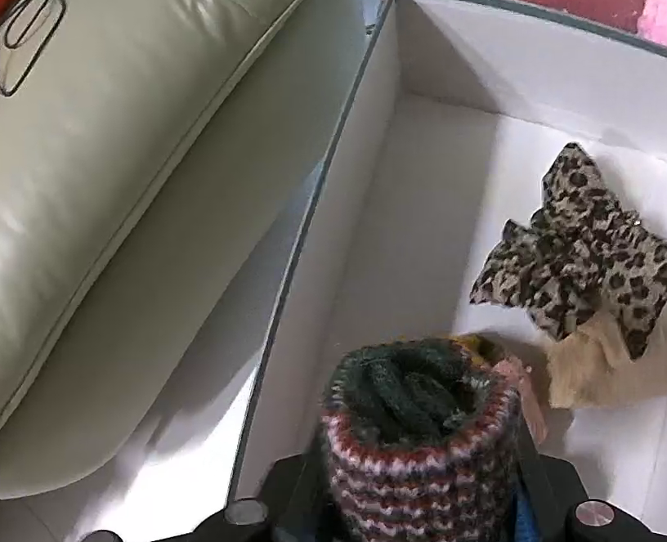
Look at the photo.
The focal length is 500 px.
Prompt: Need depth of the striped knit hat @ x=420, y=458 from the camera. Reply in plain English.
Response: The estimated depth of the striped knit hat @ x=420, y=458 from the camera is 7.4 centimeters.

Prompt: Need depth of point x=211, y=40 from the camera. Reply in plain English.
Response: The estimated depth of point x=211, y=40 from the camera is 46.0 centimeters.

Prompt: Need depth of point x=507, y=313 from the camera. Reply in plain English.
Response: The estimated depth of point x=507, y=313 from the camera is 24.5 centimeters.

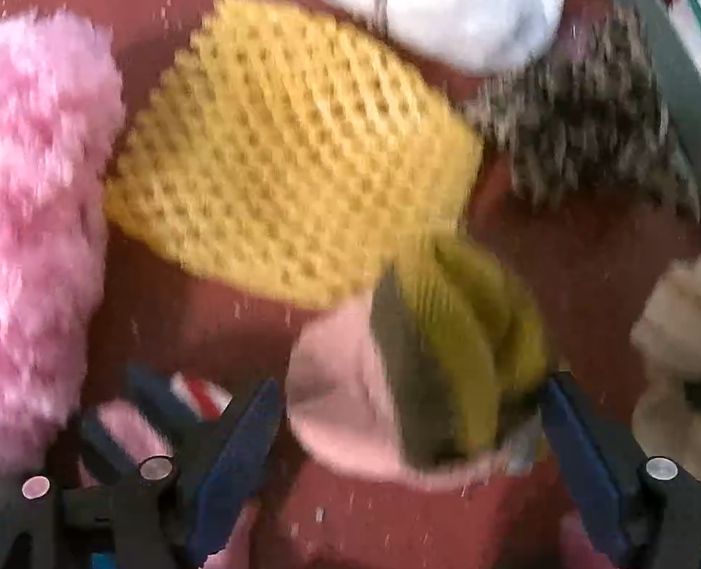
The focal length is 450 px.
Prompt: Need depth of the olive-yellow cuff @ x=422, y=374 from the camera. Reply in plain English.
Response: The estimated depth of the olive-yellow cuff @ x=422, y=374 from the camera is 9.3 centimeters.

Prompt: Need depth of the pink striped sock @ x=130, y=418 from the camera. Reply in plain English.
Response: The estimated depth of the pink striped sock @ x=130, y=418 from the camera is 10.1 centimeters.

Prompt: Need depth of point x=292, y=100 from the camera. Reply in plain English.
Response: The estimated depth of point x=292, y=100 from the camera is 13.6 centimeters.

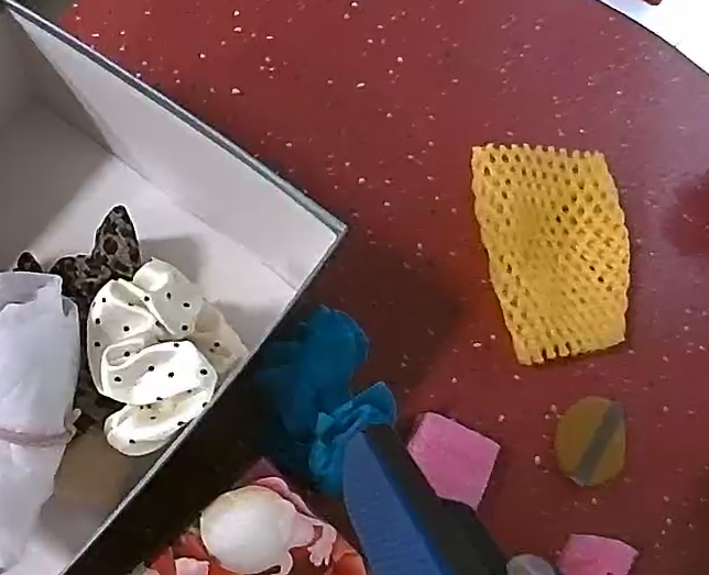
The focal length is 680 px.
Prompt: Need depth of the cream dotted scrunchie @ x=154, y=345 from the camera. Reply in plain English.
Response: The estimated depth of the cream dotted scrunchie @ x=154, y=345 from the camera is 24.9 centimeters.

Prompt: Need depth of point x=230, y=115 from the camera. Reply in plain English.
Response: The estimated depth of point x=230, y=115 from the camera is 36.8 centimeters.

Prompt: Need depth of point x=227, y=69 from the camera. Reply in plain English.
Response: The estimated depth of point x=227, y=69 from the camera is 37.6 centimeters.

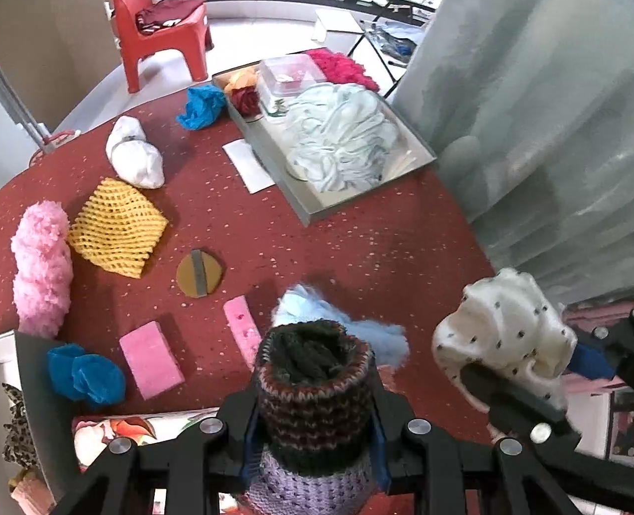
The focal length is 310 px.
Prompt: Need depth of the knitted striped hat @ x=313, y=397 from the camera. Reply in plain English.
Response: The estimated depth of the knitted striped hat @ x=313, y=397 from the camera is 7.0 centimeters.

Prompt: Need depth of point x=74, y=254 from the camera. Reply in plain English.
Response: The estimated depth of point x=74, y=254 from the camera is 28.2 centimeters.

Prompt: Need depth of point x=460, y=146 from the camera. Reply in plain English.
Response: The estimated depth of point x=460, y=146 from the camera is 41.8 centimeters.

